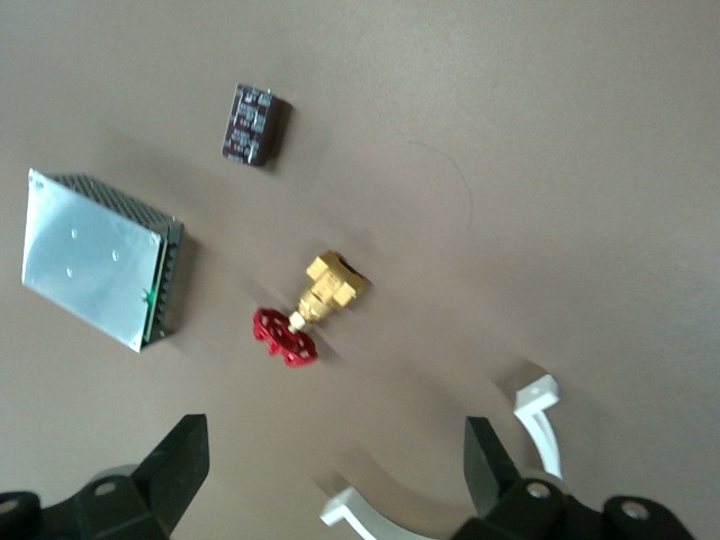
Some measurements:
Query: When the brass valve seen at (x=321, y=297) and the white curved clip seen at (x=542, y=422) are slid together sideways, which edge of the brass valve seen at (x=321, y=297) makes contact, right or left?
Result: right
Query: Reading the objects left to right like words in a sentence, does the small dark component seen at (x=253, y=124) come before or after the white curved clip seen at (x=542, y=422)?
Result: before
